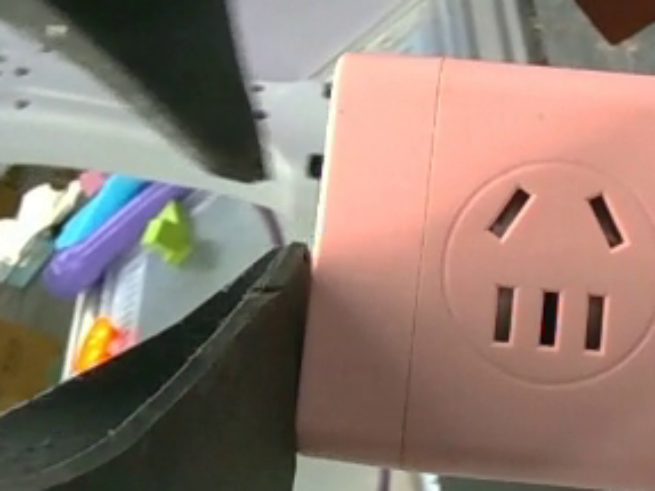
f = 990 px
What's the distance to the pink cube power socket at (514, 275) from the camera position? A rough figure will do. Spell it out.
One hundred thirty-two millimetres.
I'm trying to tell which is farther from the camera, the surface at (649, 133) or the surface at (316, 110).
The surface at (316, 110).
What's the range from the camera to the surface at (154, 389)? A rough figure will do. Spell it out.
Ninety-five millimetres.
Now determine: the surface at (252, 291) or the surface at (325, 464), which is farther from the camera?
The surface at (325, 464).
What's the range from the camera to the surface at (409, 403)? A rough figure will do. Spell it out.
One hundred thirty-six millimetres.
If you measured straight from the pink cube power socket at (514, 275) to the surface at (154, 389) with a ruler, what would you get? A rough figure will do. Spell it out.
Fifty-five millimetres.
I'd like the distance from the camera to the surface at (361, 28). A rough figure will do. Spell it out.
Eight hundred sixty-five millimetres.
